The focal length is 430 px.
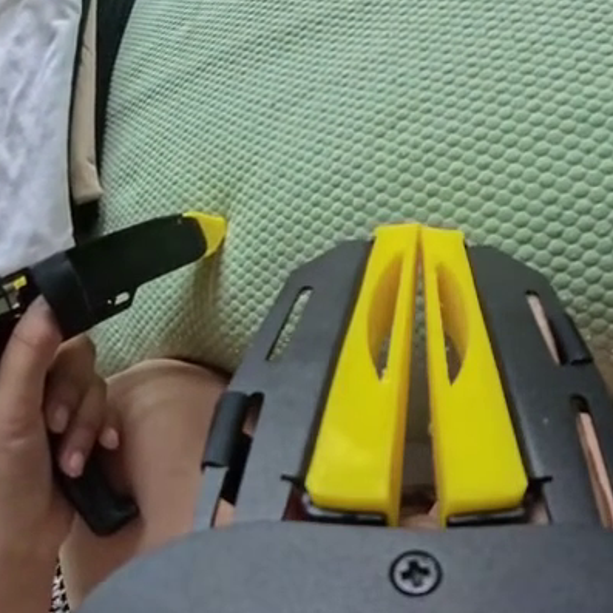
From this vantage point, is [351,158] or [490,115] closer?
[490,115]

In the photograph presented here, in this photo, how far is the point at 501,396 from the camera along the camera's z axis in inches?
2.77

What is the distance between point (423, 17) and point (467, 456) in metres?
0.209

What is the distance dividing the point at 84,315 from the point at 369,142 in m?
0.152

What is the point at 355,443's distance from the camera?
70 millimetres

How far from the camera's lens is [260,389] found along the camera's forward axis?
0.082 metres

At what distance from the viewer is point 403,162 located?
0.178 m

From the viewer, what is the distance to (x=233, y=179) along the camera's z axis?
0.242 m

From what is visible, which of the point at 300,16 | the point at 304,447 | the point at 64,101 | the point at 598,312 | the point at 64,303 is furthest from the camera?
the point at 64,101

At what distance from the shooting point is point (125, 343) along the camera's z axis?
313 mm

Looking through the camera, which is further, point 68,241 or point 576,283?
point 68,241

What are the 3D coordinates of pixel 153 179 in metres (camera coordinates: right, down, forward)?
(-0.110, -0.084, 0.292)

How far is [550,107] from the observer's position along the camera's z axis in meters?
0.139

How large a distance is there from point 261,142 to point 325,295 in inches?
6.51

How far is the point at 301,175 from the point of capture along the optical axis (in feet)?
0.693

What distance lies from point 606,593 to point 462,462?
0.030 meters

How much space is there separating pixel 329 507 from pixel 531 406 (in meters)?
0.038

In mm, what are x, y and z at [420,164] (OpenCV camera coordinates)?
(47, -61, 173)

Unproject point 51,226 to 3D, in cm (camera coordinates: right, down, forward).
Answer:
(-19.7, -5.3, 30.5)

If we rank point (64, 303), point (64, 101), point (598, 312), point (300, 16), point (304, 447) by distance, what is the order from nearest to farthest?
1. point (304, 447)
2. point (598, 312)
3. point (64, 303)
4. point (300, 16)
5. point (64, 101)

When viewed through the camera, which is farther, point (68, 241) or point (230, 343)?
point (68, 241)

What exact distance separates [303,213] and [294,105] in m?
0.067

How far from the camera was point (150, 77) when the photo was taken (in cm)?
32.6
